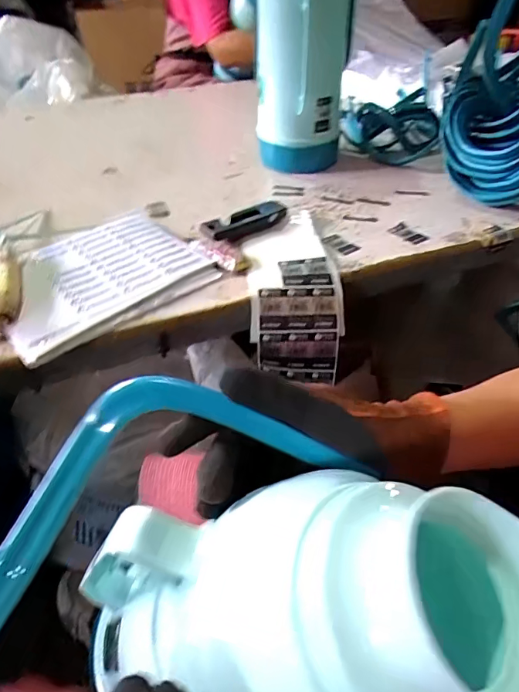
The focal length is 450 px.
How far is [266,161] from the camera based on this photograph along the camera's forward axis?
33.48 inches

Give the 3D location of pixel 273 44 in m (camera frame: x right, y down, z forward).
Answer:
(0.023, -0.477, 0.706)

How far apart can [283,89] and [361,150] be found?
23.7 cm

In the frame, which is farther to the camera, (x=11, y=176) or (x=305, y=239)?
(x=11, y=176)

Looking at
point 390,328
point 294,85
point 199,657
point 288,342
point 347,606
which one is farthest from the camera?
point 390,328

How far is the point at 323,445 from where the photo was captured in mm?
264

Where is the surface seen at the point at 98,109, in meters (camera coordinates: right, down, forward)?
(-0.450, -0.661, 1.246)

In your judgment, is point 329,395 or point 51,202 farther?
point 51,202

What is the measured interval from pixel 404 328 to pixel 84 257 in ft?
3.555

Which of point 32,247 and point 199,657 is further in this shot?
point 32,247

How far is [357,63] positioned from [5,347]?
1.220 metres

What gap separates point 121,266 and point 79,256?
7.1cm

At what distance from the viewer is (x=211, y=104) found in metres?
1.047

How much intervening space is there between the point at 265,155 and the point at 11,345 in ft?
1.903

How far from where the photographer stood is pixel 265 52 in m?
0.742

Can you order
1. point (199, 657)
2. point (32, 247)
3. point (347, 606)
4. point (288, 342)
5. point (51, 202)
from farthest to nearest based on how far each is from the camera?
1. point (51, 202)
2. point (32, 247)
3. point (288, 342)
4. point (199, 657)
5. point (347, 606)

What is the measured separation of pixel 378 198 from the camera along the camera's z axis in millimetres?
755

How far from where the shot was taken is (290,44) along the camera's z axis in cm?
68.4

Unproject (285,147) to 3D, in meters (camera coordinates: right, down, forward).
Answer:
(0.048, -0.367, 0.823)

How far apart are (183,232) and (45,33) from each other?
4.677 ft

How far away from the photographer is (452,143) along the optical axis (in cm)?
70.7

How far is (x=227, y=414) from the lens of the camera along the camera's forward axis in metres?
0.263

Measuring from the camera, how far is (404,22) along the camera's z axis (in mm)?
1237
